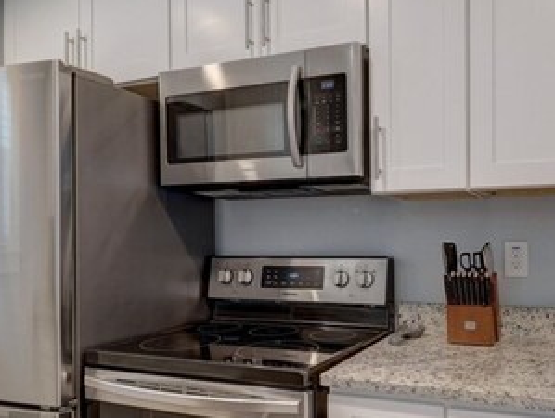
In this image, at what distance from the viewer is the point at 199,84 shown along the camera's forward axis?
184 centimetres

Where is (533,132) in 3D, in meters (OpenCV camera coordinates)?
(0.73, -0.22, 1.34)

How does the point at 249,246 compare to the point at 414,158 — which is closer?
the point at 414,158

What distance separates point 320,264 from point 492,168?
782 mm

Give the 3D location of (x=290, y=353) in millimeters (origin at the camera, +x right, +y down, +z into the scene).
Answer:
(46, 428, 1459)

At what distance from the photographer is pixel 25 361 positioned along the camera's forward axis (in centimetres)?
161

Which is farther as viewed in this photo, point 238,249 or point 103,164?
point 238,249

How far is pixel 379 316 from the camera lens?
5.87 feet

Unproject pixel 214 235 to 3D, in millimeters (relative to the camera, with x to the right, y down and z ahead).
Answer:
(-251, 121, 2241)

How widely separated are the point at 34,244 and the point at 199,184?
1.71 feet

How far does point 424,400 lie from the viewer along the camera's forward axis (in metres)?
1.13

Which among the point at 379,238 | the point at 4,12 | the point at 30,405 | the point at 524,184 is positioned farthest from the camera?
the point at 4,12

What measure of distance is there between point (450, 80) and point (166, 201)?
1106mm

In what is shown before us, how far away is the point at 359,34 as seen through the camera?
1613 millimetres

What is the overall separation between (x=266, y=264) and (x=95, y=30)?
113 cm

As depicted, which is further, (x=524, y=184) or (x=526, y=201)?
(x=526, y=201)

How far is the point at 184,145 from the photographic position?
185 centimetres

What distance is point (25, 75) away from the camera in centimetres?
166

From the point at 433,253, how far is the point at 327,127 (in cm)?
62

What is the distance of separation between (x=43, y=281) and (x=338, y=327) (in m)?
0.96

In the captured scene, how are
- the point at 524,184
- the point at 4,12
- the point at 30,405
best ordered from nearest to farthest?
1. the point at 524,184
2. the point at 30,405
3. the point at 4,12

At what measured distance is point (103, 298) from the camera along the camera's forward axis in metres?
1.67

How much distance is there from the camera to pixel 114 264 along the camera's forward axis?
1.72 m
